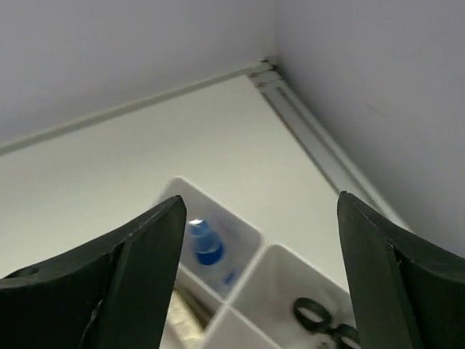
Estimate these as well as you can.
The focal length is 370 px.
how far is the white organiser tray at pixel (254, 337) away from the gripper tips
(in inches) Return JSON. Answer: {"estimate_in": 4.9}
